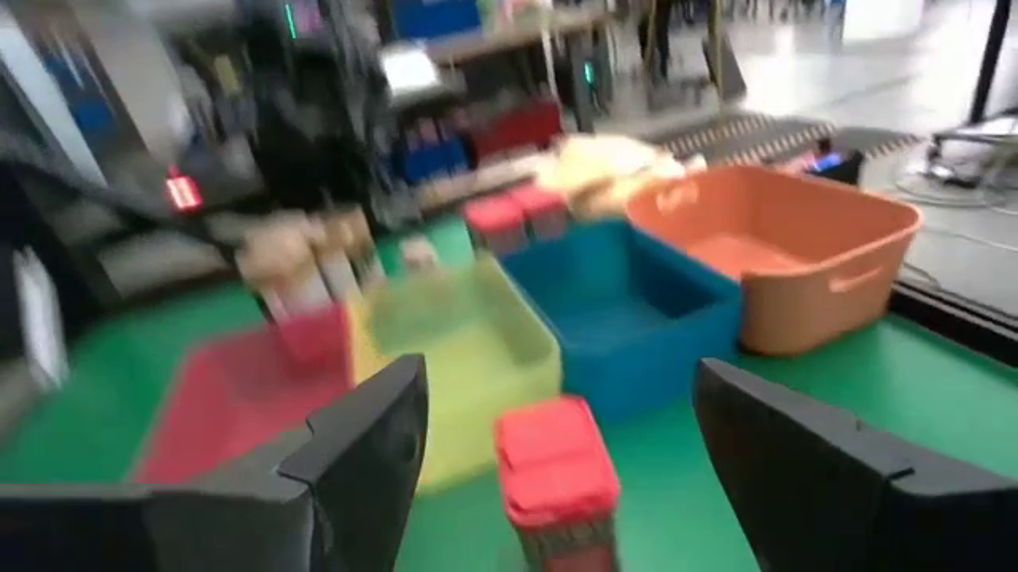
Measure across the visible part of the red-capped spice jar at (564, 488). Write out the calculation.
Actual span: about 4.8 cm
Edge pixels: (503, 499), (617, 479)
Span in the image = sqrt((617 - 503)^2 + (499 - 479)^2) = 116 px
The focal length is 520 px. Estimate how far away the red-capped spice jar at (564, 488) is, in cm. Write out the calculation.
Distance from the camera = focal length * actual span / span in the image = 520 * 4.8 / 116 = 21.5 cm
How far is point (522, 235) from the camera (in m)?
0.50
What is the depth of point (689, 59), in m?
5.09
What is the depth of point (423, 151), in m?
1.85
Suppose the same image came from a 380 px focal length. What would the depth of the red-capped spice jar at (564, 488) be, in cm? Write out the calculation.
Distance from the camera = focal length * actual span / span in the image = 380 * 4.8 / 116 = 15.7 cm
